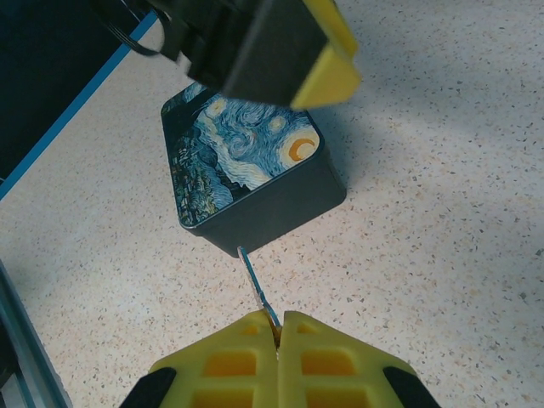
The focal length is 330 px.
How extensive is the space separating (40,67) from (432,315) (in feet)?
2.497

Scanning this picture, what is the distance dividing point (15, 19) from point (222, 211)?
0.622 metres

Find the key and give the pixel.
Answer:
(255,285)

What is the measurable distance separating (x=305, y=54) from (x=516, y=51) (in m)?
0.253

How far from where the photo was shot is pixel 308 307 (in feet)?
0.867

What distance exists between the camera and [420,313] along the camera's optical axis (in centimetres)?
22.9

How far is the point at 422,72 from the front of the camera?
0.322 m

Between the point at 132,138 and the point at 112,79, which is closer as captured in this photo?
the point at 132,138

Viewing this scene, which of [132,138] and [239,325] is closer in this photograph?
[239,325]

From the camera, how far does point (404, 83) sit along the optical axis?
0.326 m

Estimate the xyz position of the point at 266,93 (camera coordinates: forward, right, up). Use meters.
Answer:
(0.161, -0.003, 0.056)

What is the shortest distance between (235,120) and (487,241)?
21.6cm

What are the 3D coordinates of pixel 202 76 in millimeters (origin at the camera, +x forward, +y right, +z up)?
(169, -36, 66)

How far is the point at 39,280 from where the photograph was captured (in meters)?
0.430

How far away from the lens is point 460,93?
29.4cm

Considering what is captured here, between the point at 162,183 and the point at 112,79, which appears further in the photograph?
the point at 112,79

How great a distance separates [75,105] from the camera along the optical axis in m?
0.657

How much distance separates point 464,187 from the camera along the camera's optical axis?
0.255 m
